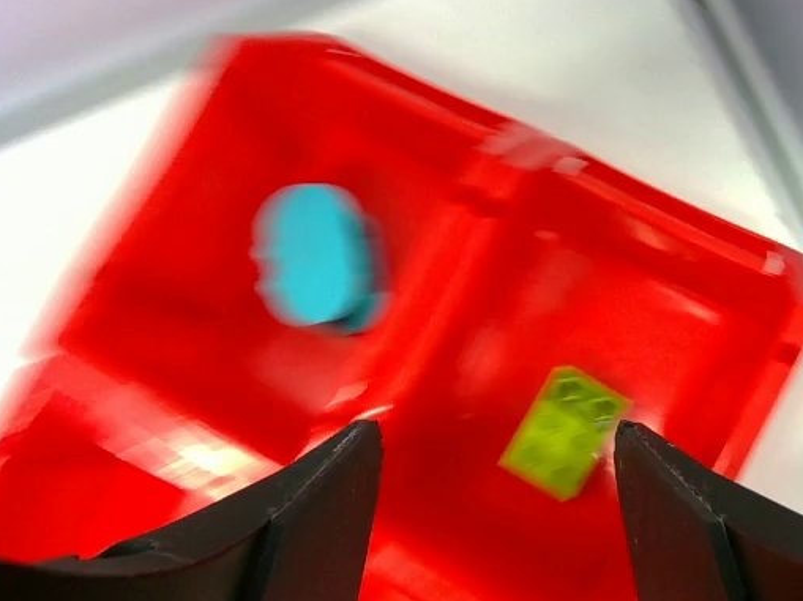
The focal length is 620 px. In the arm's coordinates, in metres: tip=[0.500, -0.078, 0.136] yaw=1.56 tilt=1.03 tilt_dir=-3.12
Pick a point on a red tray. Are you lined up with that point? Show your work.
Red tray: at (537, 262)
Going straight down, the gripper lands at: (515, 445)
Offset right in the image: about 0.010 m
Offset up in the image: about 0.083 m
Image right, in the arm's axes = (cos(yaw), sin(yaw)) = (cos(1.56), sin(1.56)) = (0.011, 1.000)
Image up, in the arm's axes = (-sin(yaw), cos(yaw)) = (-1.000, 0.011)
Move = offset right * image right + offset up * image up = 0.010 * (0.011, 1.000) + 0.083 * (-1.000, 0.011) = (-0.083, 0.011) m
Goal = tip + move = (0.500, -0.078) + (-0.083, 0.011) = (0.417, -0.067) m
Length of the move = sqrt((-0.083)^2 + 0.011^2) = 0.084 m
Lined up (within 0.02 m)? 0.084 >= 0.02, so no
